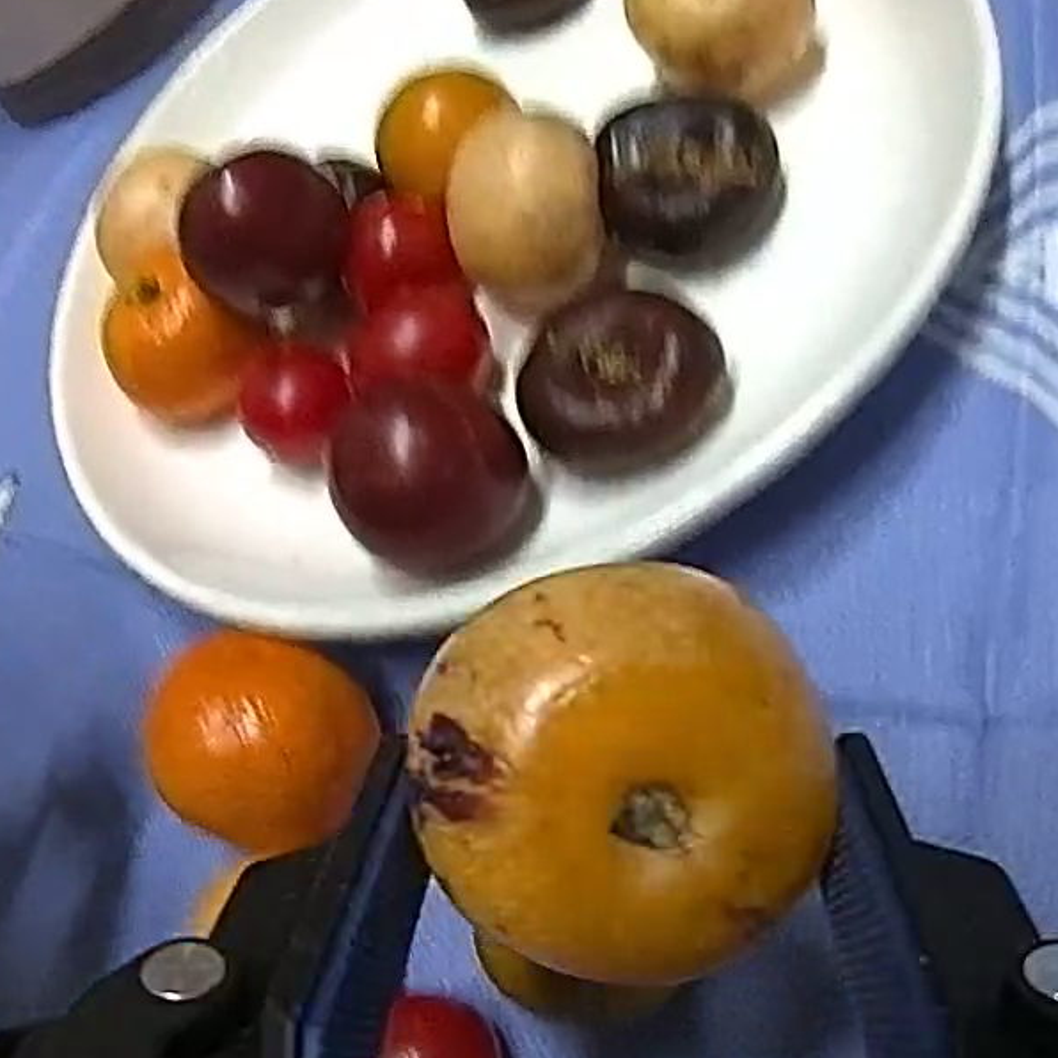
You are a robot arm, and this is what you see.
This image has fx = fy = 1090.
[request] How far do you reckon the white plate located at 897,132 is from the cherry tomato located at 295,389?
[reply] ~0.150m.
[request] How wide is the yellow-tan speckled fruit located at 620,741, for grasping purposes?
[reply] ~0.045m.
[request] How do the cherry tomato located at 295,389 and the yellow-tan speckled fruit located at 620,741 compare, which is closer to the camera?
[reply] The yellow-tan speckled fruit.
